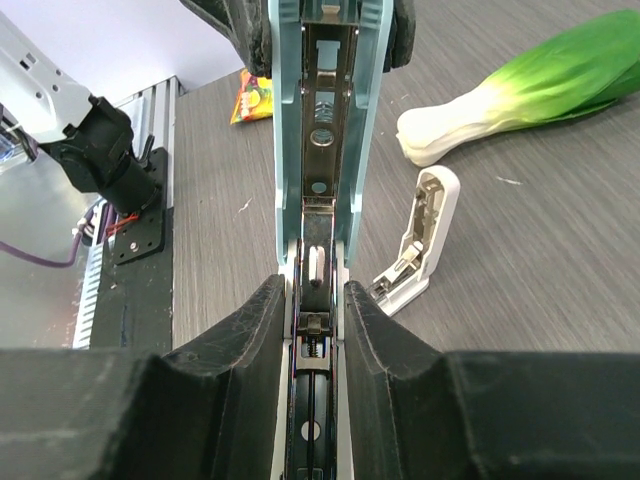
For the spot at pixel column 277, row 353 versus the spot at pixel column 431, row 296, closer to the camera is the spot at pixel column 277, row 353.
The 3D distance between the spot at pixel column 3, row 205 and the spot at pixel column 277, row 353 comes to 77.9 cm.
A string stretched from the spot at pixel column 219, row 353 to the spot at pixel column 383, row 62 would measure 8.0 cm.
In this image, the depth of the spot at pixel column 3, row 205 is roughly 66.4 cm.
Between the spot at pixel column 431, row 296 and the spot at pixel column 612, row 293, the distance is 13.5 cm.
In this photo, of the spot at pixel column 515, row 267 and the spot at pixel column 219, row 353, the one closer to the camera is the spot at pixel column 219, row 353.
The spot at pixel column 383, row 62 has a depth from the camera of 10.0 cm.
